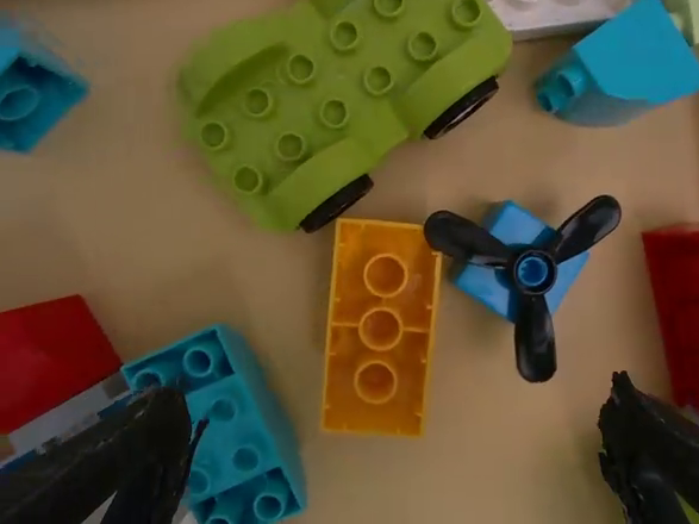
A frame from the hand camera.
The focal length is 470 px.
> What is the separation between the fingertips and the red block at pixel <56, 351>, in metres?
Around 0.108 m, I'd say.
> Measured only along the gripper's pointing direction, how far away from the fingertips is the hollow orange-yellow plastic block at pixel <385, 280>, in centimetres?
That'd be 5.5 cm.
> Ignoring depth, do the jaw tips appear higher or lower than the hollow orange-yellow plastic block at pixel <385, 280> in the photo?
In the photo, the jaw tips appear lower than the hollow orange-yellow plastic block at pixel <385, 280>.
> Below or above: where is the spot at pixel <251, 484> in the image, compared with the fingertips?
The spot at pixel <251, 484> appears below the fingertips in the image.
